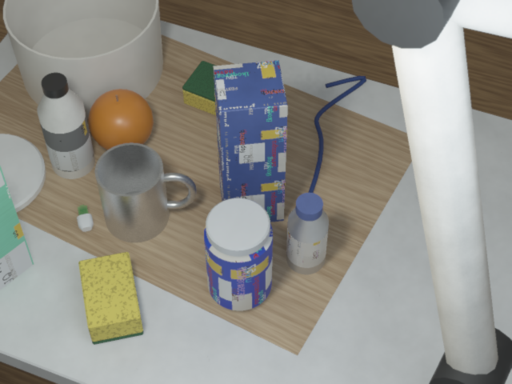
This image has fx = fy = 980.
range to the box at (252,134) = 1061 millimeters.
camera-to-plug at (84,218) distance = 1188 millimeters.
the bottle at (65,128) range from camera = 1164 millimeters.
